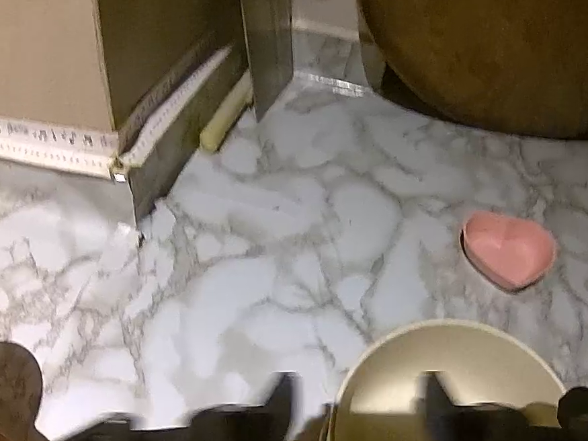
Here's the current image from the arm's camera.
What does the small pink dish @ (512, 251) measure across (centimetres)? 7.4 cm.
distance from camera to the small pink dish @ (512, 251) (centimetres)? 38.5 cm.
